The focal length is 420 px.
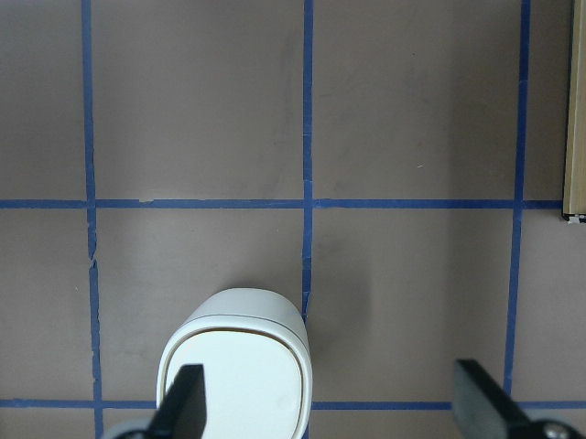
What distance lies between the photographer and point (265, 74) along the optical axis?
0.46 metres

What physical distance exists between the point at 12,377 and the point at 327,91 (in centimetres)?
49.3

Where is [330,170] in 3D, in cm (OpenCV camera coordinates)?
(3.5, -5.1, 46.9)

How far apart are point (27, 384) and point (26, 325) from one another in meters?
0.07

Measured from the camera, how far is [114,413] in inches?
19.61

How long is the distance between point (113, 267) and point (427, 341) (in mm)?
368

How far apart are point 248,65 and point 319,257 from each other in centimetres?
22.5

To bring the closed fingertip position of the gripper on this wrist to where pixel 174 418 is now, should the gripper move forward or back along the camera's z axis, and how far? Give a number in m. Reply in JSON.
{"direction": "back", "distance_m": 0.049}

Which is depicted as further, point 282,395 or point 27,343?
point 27,343

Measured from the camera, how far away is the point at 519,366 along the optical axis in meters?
0.49

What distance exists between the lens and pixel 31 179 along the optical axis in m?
0.47

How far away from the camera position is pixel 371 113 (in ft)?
1.52

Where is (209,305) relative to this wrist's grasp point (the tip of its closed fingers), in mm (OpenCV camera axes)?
(-97, 26, 250)

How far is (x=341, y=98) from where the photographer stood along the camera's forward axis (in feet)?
1.51

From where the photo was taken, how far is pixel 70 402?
49.7 centimetres

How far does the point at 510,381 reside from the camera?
0.49 m

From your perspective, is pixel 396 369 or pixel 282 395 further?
pixel 396 369

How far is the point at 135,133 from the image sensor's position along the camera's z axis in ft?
1.52

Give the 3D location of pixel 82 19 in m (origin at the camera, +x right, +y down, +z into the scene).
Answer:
(-0.231, -0.212, 0.452)

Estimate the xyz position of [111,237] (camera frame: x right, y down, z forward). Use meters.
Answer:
(-0.211, 0.023, 0.477)

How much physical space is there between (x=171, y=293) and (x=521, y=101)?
443 mm

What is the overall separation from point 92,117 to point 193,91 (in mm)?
114

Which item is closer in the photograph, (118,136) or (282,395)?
(282,395)

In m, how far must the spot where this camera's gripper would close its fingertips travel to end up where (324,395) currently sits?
0.37

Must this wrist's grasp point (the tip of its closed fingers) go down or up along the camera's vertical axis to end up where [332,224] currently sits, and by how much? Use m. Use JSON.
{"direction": "up", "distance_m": 0.051}
